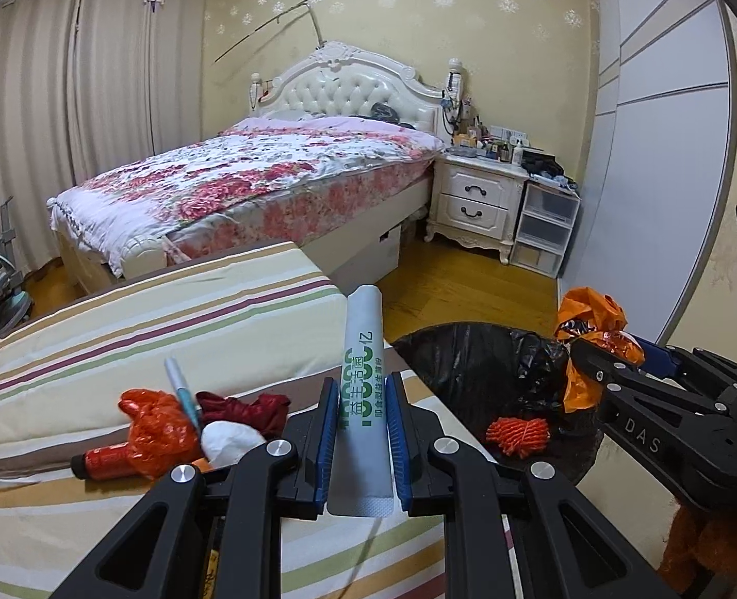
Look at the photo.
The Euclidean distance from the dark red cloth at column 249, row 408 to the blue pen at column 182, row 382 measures 64 mm.
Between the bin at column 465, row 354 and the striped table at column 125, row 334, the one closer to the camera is the striped table.
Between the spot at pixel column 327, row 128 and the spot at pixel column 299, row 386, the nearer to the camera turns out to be the spot at pixel column 299, row 386.
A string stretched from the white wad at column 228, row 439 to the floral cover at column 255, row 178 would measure 773 mm.
